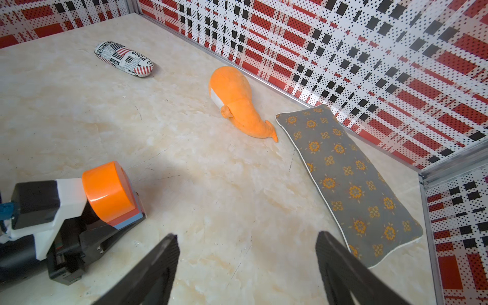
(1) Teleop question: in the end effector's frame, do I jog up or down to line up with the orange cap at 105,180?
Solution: In the gripper's own frame, the vertical direction toward the orange cap at 105,180 is down.
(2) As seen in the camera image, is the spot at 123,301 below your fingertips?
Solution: Yes.
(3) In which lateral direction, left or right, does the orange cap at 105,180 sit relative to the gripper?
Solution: Should be left.
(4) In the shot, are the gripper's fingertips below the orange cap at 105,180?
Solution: Yes.
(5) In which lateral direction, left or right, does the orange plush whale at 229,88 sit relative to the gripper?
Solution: Should be left.
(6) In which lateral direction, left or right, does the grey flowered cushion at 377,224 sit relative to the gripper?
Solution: Should be right.
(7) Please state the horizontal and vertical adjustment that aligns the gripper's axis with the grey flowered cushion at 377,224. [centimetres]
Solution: Move the gripper 25.2 centimetres to the right and 17.9 centimetres down.
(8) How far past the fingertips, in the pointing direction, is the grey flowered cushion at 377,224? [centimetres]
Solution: Roughly 17.6 centimetres.
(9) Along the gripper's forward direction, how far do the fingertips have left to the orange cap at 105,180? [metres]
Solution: It's 0.093 metres.
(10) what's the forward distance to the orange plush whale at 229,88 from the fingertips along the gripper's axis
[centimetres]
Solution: About 36.4 centimetres.
